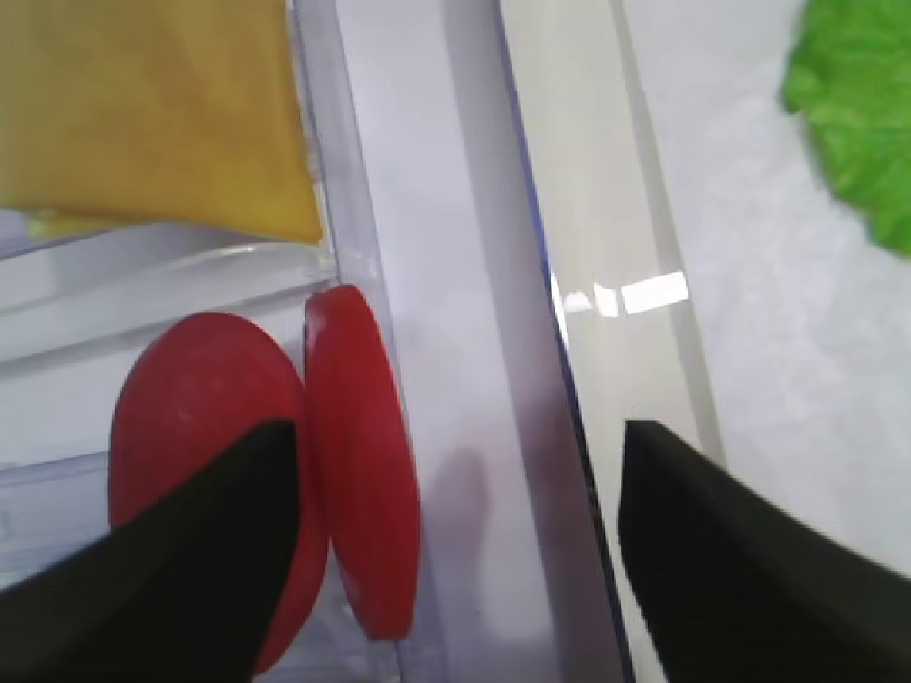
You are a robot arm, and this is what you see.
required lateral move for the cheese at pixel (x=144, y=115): left
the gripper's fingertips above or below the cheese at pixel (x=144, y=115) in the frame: below
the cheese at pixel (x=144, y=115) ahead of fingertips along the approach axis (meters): 0.07
